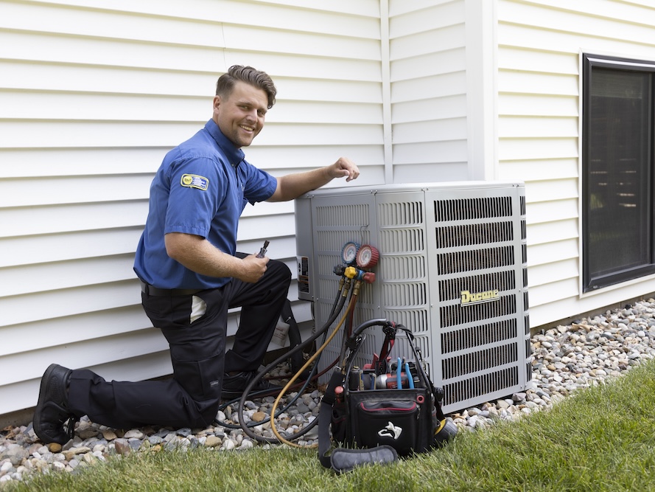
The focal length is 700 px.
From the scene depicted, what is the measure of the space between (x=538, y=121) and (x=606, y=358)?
1495mm

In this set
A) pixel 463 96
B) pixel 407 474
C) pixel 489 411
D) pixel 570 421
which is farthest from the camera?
pixel 463 96

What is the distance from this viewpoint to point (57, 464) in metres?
2.72

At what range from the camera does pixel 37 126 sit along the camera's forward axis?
3.07 meters

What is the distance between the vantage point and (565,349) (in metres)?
4.22

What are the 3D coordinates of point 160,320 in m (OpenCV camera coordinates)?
(-0.73, 0.32, 3.07)

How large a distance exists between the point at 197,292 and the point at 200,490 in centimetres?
97

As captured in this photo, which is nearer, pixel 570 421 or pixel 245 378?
pixel 570 421

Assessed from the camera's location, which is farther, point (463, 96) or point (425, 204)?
point (463, 96)

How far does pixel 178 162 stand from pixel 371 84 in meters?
1.77

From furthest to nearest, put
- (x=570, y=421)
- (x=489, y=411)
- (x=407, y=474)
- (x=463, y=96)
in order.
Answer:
(x=463, y=96) → (x=489, y=411) → (x=570, y=421) → (x=407, y=474)

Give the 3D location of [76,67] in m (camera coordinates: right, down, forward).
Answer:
(-1.13, -0.80, 3.16)

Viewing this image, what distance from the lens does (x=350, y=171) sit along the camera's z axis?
136 inches

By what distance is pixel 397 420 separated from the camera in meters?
2.50

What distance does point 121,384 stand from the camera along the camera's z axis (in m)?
2.99

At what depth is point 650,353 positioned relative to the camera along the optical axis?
13.5ft

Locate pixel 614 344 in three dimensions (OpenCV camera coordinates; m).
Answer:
(1.78, 0.61, 4.32)

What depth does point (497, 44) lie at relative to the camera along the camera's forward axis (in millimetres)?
3940

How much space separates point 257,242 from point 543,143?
1.94 meters

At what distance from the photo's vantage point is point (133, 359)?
345cm

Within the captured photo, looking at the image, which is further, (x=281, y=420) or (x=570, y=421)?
(x=281, y=420)

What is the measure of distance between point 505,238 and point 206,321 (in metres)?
1.43

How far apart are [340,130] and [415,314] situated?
1.53m
